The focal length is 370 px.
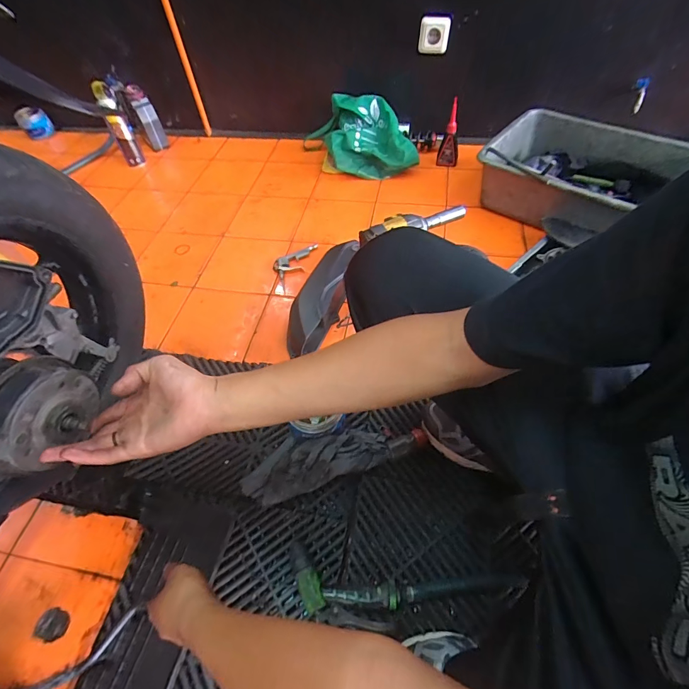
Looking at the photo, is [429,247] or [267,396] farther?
[429,247]

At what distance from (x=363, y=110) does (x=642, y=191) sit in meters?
0.769

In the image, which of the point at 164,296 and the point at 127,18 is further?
the point at 127,18

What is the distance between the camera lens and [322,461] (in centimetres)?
60.4

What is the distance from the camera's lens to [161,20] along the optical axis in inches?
42.27

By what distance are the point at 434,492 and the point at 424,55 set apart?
1206 mm

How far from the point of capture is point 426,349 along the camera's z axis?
332 mm

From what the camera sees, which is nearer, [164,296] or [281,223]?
[164,296]

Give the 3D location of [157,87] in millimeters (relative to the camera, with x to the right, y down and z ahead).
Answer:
(-612, -840, 1218)

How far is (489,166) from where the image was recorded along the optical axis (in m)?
0.908

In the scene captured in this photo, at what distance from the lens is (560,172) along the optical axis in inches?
36.92

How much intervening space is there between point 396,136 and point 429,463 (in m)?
0.912

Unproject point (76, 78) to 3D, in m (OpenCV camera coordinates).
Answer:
(-0.849, -0.843, 1.182)

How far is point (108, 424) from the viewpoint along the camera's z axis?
399mm

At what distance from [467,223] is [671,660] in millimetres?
960

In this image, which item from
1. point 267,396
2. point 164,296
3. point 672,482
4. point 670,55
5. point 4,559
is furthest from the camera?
point 670,55

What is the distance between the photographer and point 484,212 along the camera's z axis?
39.13 inches

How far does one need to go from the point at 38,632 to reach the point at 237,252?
2.537 ft

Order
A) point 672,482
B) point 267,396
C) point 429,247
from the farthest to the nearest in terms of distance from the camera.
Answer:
point 429,247 > point 267,396 > point 672,482

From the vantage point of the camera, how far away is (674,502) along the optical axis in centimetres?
22.9

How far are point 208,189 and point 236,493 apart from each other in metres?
0.907

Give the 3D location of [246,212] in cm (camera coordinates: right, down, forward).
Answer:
(-26.6, -35.8, 101.3)

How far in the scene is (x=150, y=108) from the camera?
45.36 inches
